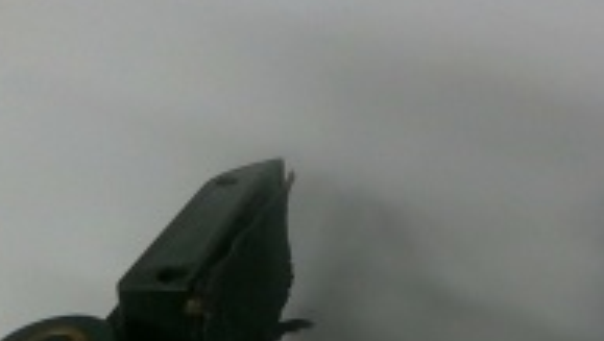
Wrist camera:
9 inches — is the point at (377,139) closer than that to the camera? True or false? true
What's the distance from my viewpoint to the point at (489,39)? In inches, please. ~5.3 inches
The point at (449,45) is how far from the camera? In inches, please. ~5.4 inches
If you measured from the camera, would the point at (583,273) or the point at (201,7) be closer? the point at (583,273)
